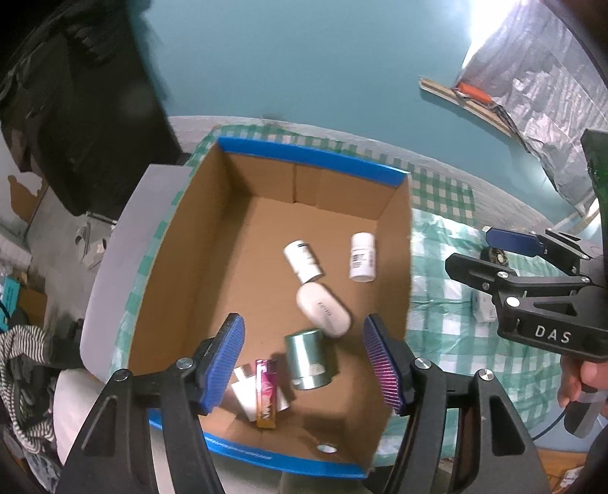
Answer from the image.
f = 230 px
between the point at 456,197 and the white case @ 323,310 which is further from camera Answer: the point at 456,197
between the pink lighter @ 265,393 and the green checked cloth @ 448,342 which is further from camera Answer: the green checked cloth
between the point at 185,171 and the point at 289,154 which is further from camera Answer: the point at 185,171
